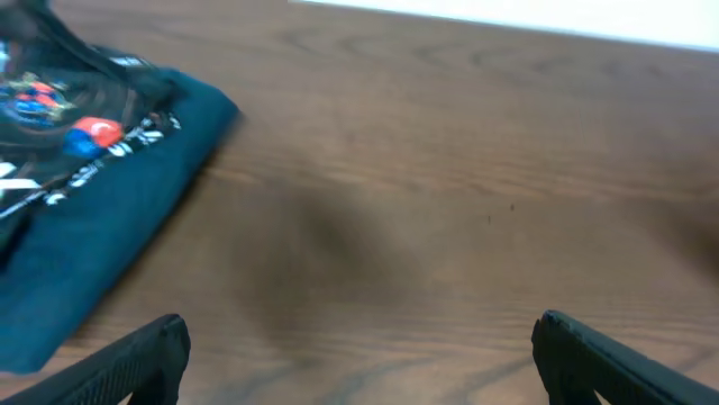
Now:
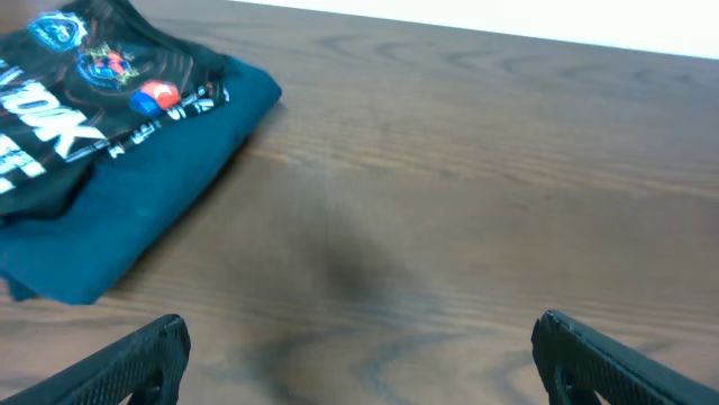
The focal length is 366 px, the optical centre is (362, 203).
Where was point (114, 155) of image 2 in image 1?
[52, 202]
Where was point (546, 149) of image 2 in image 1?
[513, 153]
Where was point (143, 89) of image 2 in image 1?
[78, 127]
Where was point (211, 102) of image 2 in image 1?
[159, 133]
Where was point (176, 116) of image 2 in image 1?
[120, 152]
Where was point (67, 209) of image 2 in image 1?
[4, 267]
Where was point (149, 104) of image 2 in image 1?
[87, 144]
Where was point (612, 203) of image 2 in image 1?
[575, 209]
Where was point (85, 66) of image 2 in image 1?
[8, 100]
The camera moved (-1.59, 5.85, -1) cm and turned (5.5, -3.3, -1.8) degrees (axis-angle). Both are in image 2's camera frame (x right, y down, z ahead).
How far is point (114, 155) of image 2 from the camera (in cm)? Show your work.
In image 1: (52, 202)
Lens distortion: small
Without the rotation = (52, 202) rotated by (-5.5, 3.3, 1.8) degrees = (85, 227)
Parallax in y = 227 − 155 = 72 px
Pixels from centre = 227 − 203 = 24 px
Depth = (focal length × move down − pixels from centre × move ahead) / parallax = (366 × 5.85 − 24 × (-1)) / 72 = (2141.1 − (-24)) / 72 = 2165.1 / 72 = 30.1 cm
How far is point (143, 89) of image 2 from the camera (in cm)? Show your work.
In image 1: (78, 127)
Lens distortion: small
Without the rotation = (78, 127) rotated by (-5.5, 3.3, 1.8) degrees = (116, 157)
Parallax in y = 157 − 89 = 68 px
Pixels from centre = 157 − 203 = -46 px
Depth = (focal length × move down − pixels from centre × move ahead) / parallax = (366 × 5.85 − (-46) × (-1)) / 68 = (2141.1 − 46) / 68 = 2095.1 / 68 = 30.8 cm
